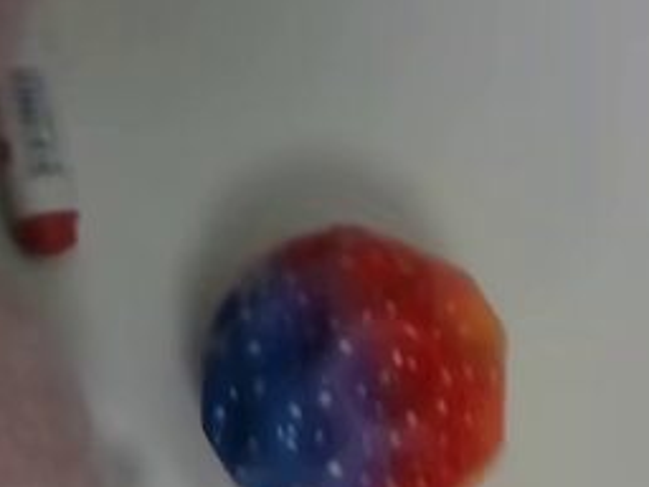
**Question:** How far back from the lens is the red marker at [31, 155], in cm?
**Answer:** Its depth is about 34.4 centimetres.

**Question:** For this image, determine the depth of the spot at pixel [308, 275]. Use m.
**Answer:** That's 0.310 metres.

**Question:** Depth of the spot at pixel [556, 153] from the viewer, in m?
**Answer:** About 0.387 metres from the camera.

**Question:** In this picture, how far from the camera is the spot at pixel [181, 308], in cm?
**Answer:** About 35.9 centimetres from the camera.

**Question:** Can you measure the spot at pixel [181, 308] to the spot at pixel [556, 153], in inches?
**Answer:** Around 4.0 inches.

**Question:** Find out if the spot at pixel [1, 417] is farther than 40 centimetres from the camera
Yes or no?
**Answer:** no

